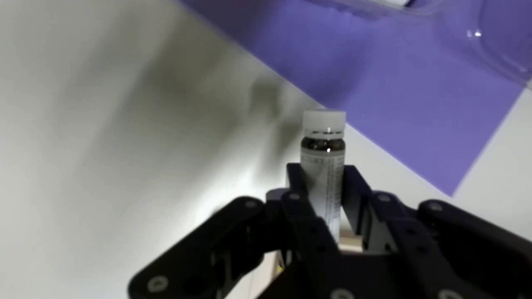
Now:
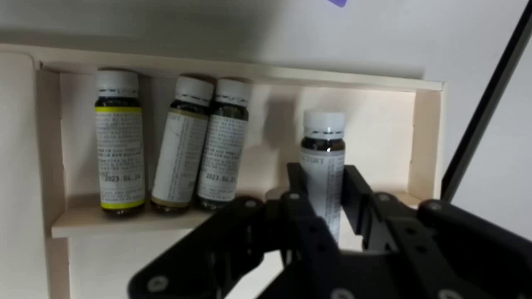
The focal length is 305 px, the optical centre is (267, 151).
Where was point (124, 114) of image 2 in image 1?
hidden
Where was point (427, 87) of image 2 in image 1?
hidden
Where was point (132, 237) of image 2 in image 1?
out of view
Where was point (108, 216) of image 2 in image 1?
out of view
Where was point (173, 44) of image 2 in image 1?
hidden
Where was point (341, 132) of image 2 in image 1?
moved
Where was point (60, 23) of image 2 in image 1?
hidden
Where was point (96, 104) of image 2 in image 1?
hidden
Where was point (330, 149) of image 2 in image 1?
moved
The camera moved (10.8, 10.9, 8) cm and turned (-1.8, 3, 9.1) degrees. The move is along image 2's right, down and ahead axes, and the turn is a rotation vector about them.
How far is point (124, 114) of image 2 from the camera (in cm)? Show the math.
Match in image 1: hidden, so can't triangulate
Estimated depth ≈ 16.5 cm
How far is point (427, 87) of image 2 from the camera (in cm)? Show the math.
Match in image 1: hidden, so can't triangulate
Estimated depth ≈ 21.4 cm
